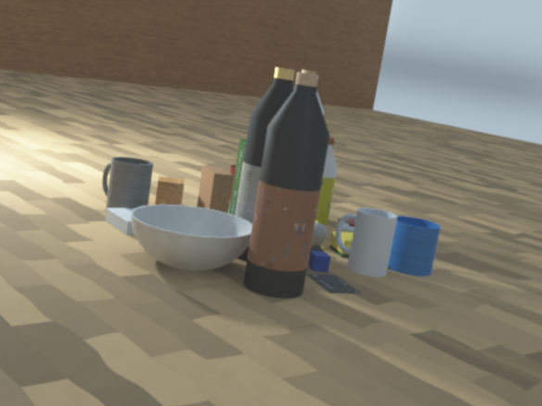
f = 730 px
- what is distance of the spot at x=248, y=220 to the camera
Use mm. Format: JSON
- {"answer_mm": 1172}
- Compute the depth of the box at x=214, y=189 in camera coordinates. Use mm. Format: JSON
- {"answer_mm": 1426}
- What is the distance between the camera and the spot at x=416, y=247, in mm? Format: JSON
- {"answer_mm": 1248}
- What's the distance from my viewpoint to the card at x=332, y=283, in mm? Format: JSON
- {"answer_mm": 1134}
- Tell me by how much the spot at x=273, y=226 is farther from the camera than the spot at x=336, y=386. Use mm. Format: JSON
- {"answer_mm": 237}
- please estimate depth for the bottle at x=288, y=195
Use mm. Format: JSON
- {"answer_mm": 999}
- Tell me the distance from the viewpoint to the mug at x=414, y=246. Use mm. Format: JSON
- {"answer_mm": 1248}
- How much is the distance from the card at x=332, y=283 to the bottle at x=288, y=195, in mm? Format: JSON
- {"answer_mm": 204}
